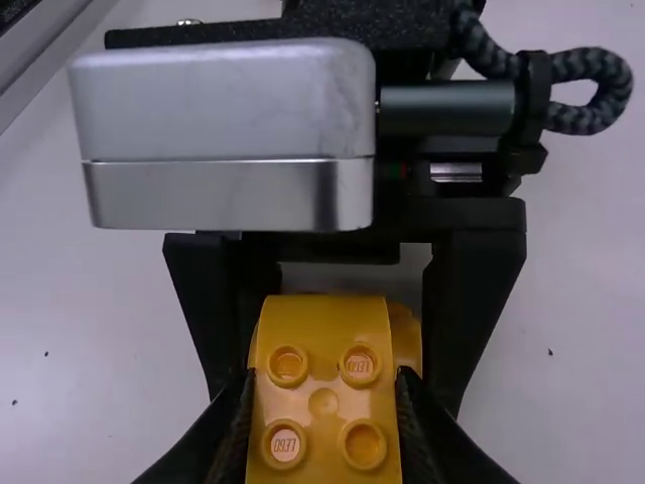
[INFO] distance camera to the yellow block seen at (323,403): 8.7 centimetres
